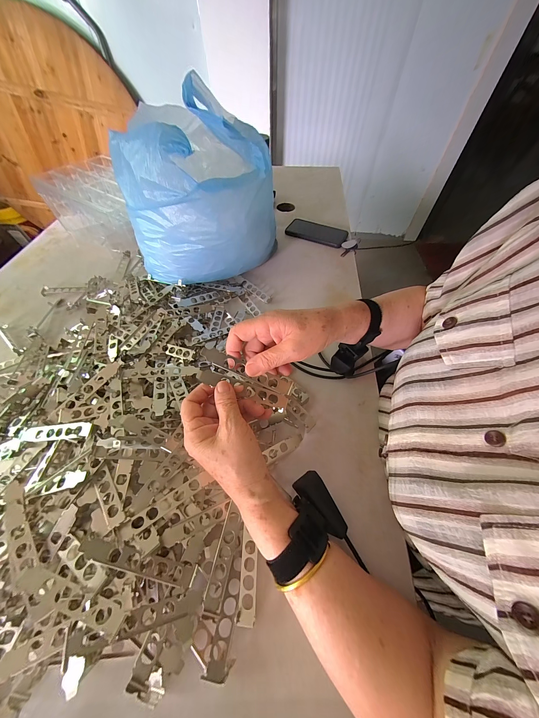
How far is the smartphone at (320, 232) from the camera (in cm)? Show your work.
Opposite edges: (287, 226), (346, 241)
Actual span parallel to the image plane ~ 16.9 cm
Apparent span = sqrt((346 - 287)**2 + (241 - 226)**2) = 61 px
Focal length ~ 230 px
Depth = focal length * actual span / apparent span = 230 * 16.9 / 61 = 63.7 cm
